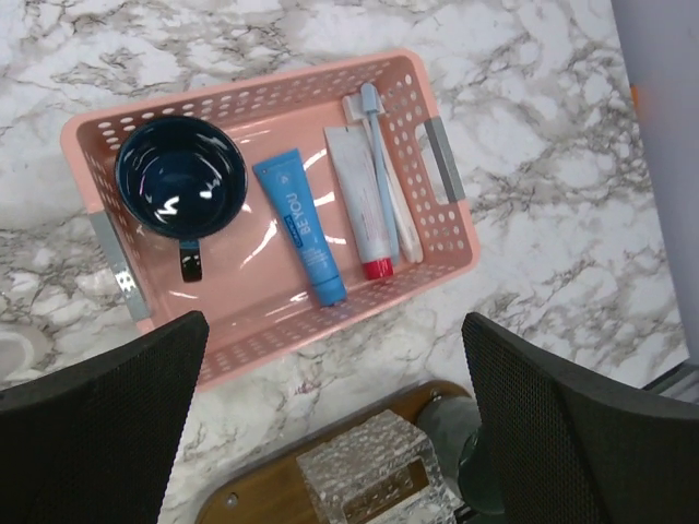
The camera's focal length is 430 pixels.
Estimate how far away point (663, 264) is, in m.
0.646
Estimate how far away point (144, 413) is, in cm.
10.6
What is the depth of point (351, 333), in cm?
44.8
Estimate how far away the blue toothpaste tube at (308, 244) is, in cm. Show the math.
Real span ≈ 14.9 cm
Edge pixels: (274, 158), (332, 304)
Apparent span = sqrt((332 - 274)^2 + (304 - 158)^2) = 157 px
Depth = focal length * real span / apparent span = 430 * 14.9 / 157 = 40.8 cm
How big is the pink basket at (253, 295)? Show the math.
Real span ≈ 29.4 cm
Edge pixels: (110, 262), (448, 149)
Apparent span = sqrt((448 - 110)^2 + (262 - 149)^2) = 356 px
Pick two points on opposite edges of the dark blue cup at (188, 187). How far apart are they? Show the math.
Real span ≈ 8.6 cm
Edge pixels: (143, 223), (237, 149)
Apparent span = sqrt((237 - 143)^2 + (223 - 149)^2) = 120 px
